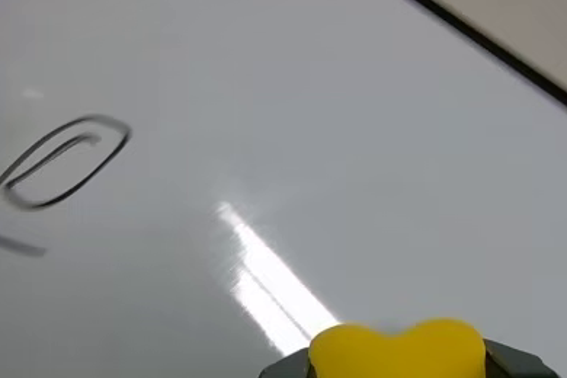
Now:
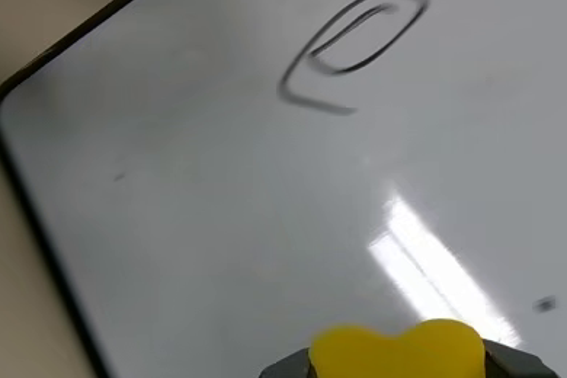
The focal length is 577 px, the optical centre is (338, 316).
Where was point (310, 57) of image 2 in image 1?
[5, 189]
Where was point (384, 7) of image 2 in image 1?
[86, 137]
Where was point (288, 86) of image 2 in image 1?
out of view
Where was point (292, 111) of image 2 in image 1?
out of view
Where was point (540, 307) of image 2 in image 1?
out of view
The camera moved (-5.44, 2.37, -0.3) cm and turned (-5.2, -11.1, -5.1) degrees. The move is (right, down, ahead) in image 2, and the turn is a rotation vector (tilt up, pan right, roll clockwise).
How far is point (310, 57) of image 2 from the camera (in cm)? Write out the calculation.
Match in image 1: (5, 189)
Lens distortion: small
Without the rotation = (5, 189) rotated by (5.2, 11.1, 5.1) degrees = (148, 123)
Parallax in x = 148 - 310 = -162 px
Pixels from centre = 148 - 338 = -190 px
Depth = (focal length × move right - pixels from centre × move ahead) / parallax = (577 × (-5.44) - (-190) × (-0.3)) / (-162) = (-3138.88 - 57) / (-162) = -3195.88 / (-162) = 19.7 cm
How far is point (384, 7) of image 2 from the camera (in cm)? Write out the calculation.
Match in image 1: (86, 137)
Lens distortion: small
Without the rotation = (86, 137) rotated by (5.2, 11.1, 5.1) degrees = (222, 74)
Parallax in x = 222 - 384 = -162 px
Pixels from centre = 222 - 338 = -116 px
Depth = (focal length × move right - pixels from centre × move ahead) / parallax = (577 × (-5.44) - (-116) × (-0.3)) / (-162) = (-3138.88 - 34.8) / (-162) = -3173.68 / (-162) = 19.6 cm
